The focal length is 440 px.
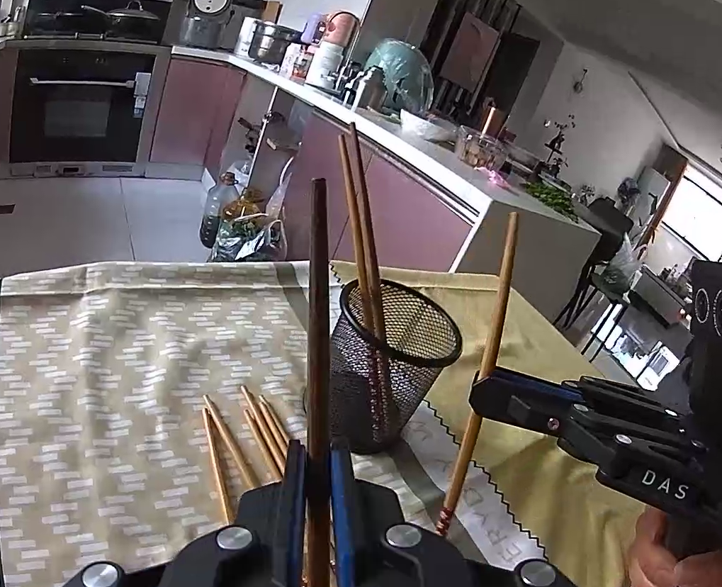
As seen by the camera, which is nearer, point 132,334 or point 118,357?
point 118,357

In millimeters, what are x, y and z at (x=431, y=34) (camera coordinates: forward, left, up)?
(3249, -648, 2230)

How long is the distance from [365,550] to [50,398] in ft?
0.846

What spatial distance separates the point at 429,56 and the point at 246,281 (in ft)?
11.942

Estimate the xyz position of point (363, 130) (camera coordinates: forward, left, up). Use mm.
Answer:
(1182, -14, 462)

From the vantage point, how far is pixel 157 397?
0.272m

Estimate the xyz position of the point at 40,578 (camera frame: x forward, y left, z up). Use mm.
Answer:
(138, 159, -140)

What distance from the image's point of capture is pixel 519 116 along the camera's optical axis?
4.215 metres

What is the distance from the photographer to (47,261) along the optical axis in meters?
1.379

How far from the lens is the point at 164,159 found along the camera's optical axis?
2255 millimetres

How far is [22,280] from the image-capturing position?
290 millimetres

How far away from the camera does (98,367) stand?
26.9 centimetres

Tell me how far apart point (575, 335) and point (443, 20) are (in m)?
2.836

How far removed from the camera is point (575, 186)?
5243 mm

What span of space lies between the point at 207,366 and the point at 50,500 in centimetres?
16.1

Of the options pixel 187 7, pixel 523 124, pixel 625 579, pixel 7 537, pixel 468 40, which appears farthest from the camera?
pixel 523 124

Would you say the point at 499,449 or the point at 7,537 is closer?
the point at 7,537

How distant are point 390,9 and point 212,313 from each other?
190.1 centimetres

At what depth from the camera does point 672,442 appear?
0.143m

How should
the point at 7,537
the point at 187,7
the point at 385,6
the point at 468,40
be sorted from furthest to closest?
the point at 468,40 → the point at 187,7 → the point at 385,6 → the point at 7,537

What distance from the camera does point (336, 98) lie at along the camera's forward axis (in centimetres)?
145.8

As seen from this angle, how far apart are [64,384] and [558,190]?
53.76 inches

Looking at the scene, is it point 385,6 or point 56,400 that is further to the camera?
point 385,6
